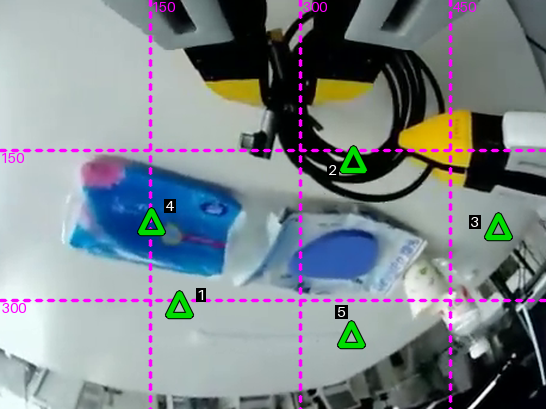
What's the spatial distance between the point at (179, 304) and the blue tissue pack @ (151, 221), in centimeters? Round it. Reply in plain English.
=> Close to 15 centimeters.
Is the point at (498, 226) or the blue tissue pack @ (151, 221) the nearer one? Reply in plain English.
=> That's the blue tissue pack @ (151, 221).
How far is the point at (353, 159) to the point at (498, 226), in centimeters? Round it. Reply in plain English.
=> 43 centimeters or so.
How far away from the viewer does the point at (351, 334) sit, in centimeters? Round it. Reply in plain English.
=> Around 47 centimeters.
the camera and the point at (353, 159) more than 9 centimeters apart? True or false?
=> true
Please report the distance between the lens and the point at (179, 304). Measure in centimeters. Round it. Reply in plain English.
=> I'd estimate 28 centimeters.
